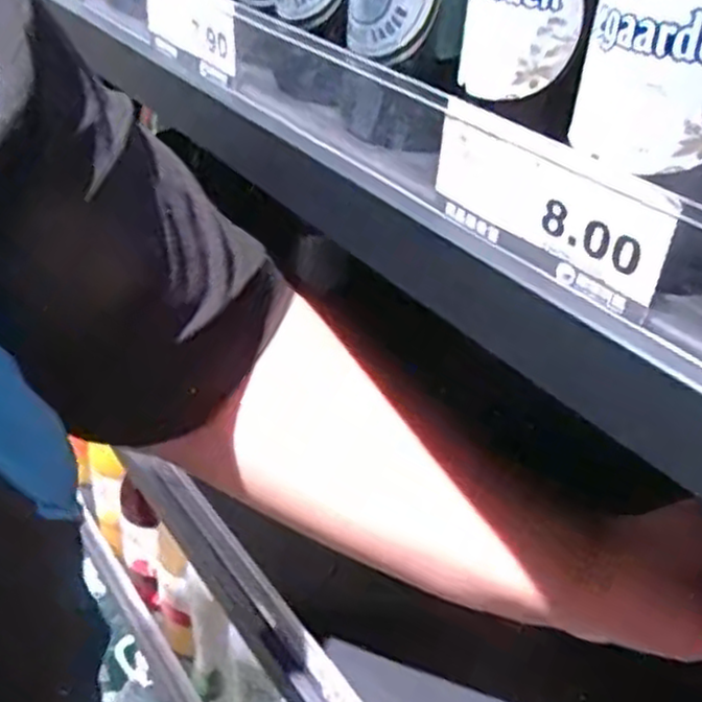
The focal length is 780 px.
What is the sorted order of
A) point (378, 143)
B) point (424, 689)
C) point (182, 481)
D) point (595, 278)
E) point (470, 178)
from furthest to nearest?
point (182, 481)
point (424, 689)
point (378, 143)
point (470, 178)
point (595, 278)

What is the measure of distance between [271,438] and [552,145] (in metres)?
0.227

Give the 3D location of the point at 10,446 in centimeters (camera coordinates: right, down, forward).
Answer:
(-12.5, 3.5, 28.6)

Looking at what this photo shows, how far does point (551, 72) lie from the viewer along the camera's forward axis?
0.834 feet

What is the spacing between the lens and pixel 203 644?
83.4 centimetres

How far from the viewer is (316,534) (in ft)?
1.397

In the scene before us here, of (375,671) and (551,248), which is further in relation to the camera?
(375,671)

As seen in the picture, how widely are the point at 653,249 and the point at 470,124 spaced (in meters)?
0.076

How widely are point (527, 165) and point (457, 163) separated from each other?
1.25 inches

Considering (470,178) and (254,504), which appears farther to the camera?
(254,504)

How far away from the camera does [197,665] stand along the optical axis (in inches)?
34.03

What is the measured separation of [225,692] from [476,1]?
76.5cm

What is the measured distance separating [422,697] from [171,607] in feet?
1.431

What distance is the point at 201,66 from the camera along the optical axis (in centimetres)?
39.0

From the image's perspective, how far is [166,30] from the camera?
1.347 ft

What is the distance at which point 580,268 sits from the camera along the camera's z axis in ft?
0.775

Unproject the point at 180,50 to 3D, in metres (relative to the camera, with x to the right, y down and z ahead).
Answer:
(-0.089, -0.156, 0.404)

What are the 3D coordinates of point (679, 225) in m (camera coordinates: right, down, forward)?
(0.086, -0.033, 0.204)

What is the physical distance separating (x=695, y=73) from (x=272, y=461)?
0.273m

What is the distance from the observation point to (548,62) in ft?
0.828

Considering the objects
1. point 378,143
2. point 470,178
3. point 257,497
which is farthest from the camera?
point 257,497

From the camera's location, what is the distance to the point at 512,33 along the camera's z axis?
0.830 feet

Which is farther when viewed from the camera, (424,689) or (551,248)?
(424,689)
